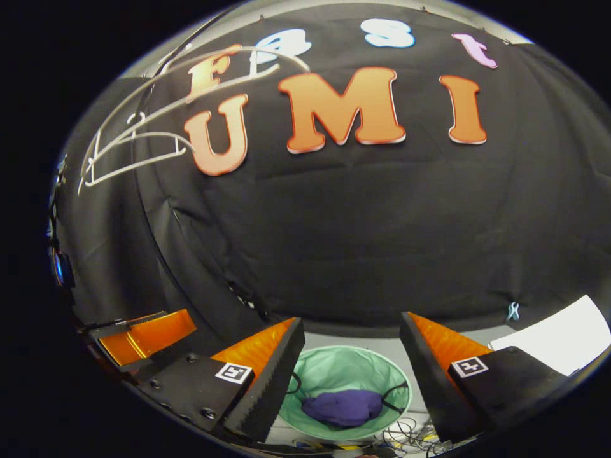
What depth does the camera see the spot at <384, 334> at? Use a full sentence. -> In camera coordinates, the spot at <384, 334> has a depth of 38.2 in.
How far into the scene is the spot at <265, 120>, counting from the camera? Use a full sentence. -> From the lens, the spot at <265, 120> is about 22.3 in away.
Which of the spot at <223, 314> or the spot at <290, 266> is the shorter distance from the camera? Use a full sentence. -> The nearer to the camera, of the spot at <223, 314> and the spot at <290, 266>, is the spot at <290, 266>.
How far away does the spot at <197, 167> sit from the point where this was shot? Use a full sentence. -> From where the picture was taken, the spot at <197, 167> is about 25.8 in away.
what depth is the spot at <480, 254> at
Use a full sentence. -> Looking through the camera, the spot at <480, 254> is about 24.3 in away.
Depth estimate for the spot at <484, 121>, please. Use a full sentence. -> The distance between the camera and the spot at <484, 121> comes out to 15.9 in.
